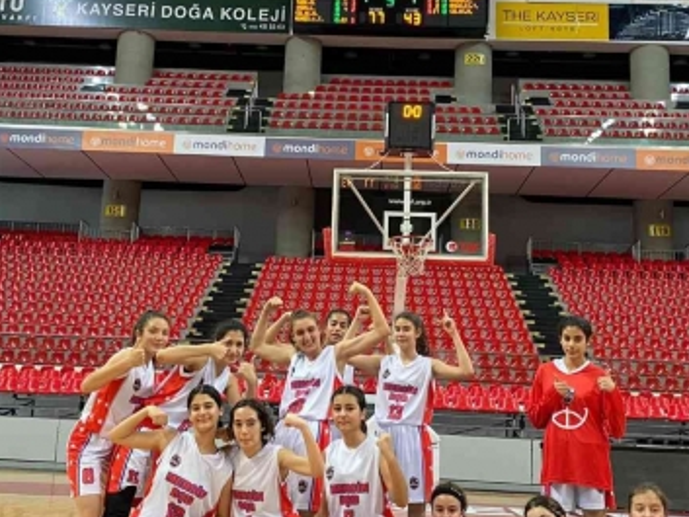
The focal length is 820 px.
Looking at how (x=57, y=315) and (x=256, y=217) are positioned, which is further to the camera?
(x=256, y=217)

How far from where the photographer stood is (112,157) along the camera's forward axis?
19.1 metres

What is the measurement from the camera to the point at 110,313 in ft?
55.0

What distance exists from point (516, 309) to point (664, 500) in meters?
13.7

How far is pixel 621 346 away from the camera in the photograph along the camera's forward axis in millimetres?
15797

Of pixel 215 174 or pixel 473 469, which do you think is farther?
pixel 215 174

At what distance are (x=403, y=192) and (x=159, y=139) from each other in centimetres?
787

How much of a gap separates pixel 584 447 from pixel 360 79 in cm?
1895

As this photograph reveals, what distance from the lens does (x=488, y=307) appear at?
17362 mm

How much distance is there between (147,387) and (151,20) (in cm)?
1814

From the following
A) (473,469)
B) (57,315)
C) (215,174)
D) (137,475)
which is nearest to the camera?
(137,475)

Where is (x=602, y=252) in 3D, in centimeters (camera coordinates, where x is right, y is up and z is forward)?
(709, 17, 2262)

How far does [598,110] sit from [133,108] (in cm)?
1145

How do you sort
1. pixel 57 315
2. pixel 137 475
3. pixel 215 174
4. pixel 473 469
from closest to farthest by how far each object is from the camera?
pixel 137 475 → pixel 473 469 → pixel 57 315 → pixel 215 174

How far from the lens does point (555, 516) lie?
13.6 feet

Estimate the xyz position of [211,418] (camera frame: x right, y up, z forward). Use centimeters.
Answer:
(-70, -85, 437)

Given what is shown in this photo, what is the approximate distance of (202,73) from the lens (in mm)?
23010

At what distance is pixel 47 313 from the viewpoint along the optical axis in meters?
16.7

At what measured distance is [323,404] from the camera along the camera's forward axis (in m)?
5.51

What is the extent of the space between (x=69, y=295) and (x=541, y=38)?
13.2 m

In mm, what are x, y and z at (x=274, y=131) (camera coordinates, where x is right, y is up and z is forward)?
(-1619, 2922, 18714)

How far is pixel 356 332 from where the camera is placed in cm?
616
